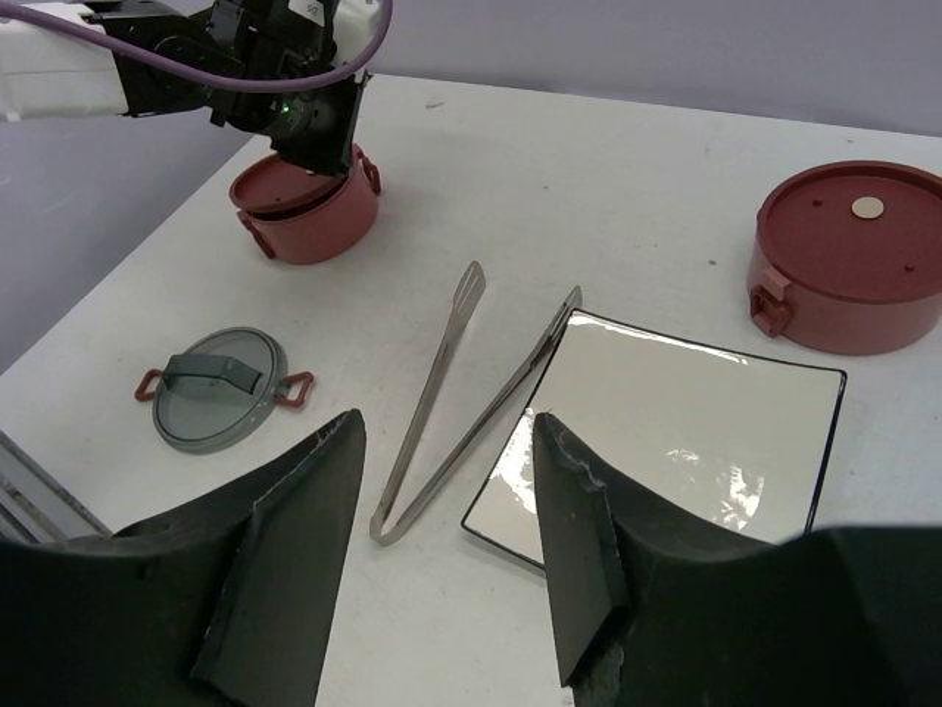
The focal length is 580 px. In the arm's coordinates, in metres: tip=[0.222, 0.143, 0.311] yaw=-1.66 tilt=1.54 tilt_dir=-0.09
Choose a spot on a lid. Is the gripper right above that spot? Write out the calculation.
Lid: at (848, 229)
Where the gripper would land: (577, 654)
Error right in the image ≈ 0.244 m
Error up in the image ≈ 0.268 m
Image right, in the arm's axes = (cos(yaw), sin(yaw)) = (cos(-1.66), sin(-1.66)) = (-0.089, -0.996)
Image up, in the arm's axes = (-sin(yaw), cos(yaw)) = (0.996, -0.089)
Move = error right × image right + error up × image up = 0.244 × (-0.089, -0.996) + 0.268 × (0.996, -0.089) = (0.245, -0.267) m
Goal = tip + move = (0.222, 0.143) + (0.245, -0.267) = (0.467, -0.124) m
Length of the move = √(0.245² + (-0.267)²) = 0.362 m
Lined up (within 0.02 m)? 0.362 ≥ 0.02, so no
